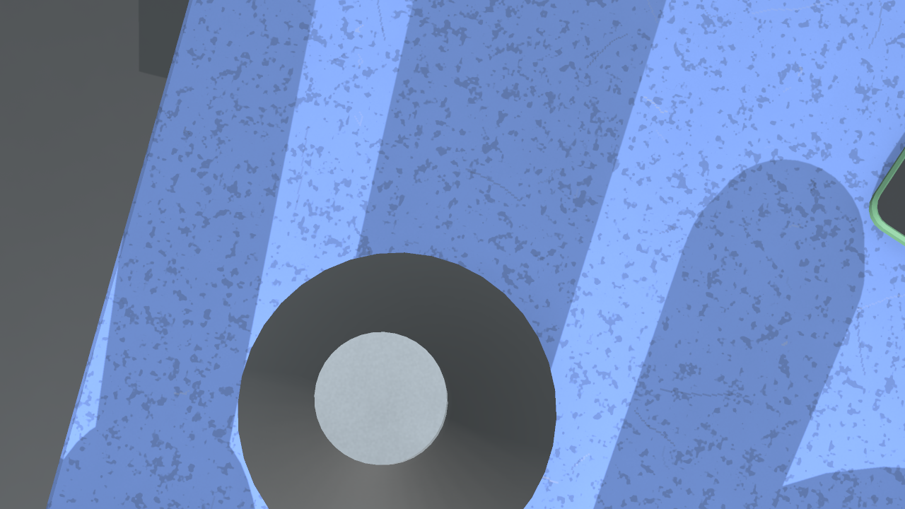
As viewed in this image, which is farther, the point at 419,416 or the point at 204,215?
the point at 204,215

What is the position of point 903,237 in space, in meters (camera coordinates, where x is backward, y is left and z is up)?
(-0.665, -0.190, 0.007)

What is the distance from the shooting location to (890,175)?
2.196ft

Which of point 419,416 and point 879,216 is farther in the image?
point 879,216

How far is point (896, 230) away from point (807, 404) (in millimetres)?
82

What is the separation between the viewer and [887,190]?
66.8 centimetres

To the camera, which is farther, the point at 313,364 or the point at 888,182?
the point at 888,182

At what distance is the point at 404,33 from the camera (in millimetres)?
688

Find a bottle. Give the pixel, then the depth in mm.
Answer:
(396, 392), 357 mm

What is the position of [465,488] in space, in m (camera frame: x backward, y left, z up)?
(-0.402, -0.003, -0.060)

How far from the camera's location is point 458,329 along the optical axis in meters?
0.403

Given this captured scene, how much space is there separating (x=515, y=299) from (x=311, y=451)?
287 millimetres

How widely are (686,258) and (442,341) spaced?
299 millimetres

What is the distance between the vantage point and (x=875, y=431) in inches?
26.08

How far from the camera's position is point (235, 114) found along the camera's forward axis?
68.4cm

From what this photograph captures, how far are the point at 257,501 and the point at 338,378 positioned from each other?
1.045 ft

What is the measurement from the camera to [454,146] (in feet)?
2.234

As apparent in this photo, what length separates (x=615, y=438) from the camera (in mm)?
663
